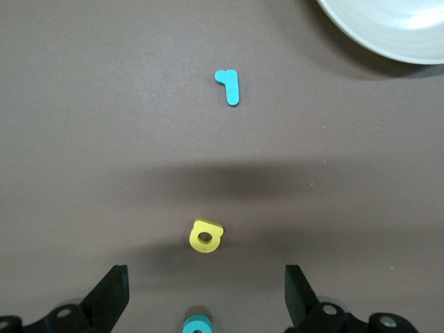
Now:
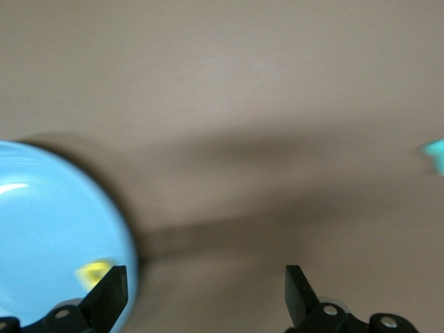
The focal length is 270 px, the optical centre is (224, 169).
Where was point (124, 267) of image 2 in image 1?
on the gripper
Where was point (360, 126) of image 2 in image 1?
[158, 43]
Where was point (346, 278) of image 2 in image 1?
[137, 207]
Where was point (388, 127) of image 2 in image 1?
[187, 49]
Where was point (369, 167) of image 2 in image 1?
[165, 88]
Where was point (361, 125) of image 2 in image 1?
[159, 42]
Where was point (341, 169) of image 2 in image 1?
[137, 86]
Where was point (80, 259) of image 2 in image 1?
out of view
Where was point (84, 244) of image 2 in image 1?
out of view
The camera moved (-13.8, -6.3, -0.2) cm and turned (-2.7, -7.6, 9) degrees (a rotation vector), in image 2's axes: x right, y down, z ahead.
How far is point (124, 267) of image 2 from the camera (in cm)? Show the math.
Match in image 1: it moves with the camera, so can't triangulate
Estimated depth ≈ 14.7 cm
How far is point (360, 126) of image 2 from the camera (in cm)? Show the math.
Match in image 1: (158, 43)
Lens distortion: small
Corrected for the turn = (158, 43) rotated by (2.7, 7.6, -9) degrees = (174, 40)
Shift in x = 174 - 360 = -186 px
Pixels from centre = 174 - 224 = -50 px
Depth = (focal length × move right - pixels from centre × move ahead) / shift = (270 × (-13.8) - (-50) × (-0.2)) / (-186) = (-3726 - 10) / (-186) = -3736 / (-186) = 20.1 cm
